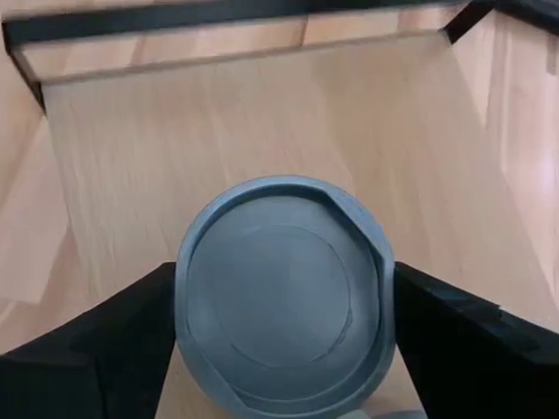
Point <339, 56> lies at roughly 0.183 meters from the camera.
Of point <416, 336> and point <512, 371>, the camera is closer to point <512, 371>.
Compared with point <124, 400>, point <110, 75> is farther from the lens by 0.082 meters.
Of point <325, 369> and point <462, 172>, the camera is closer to point <325, 369>.
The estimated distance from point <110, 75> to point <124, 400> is 0.128 meters.
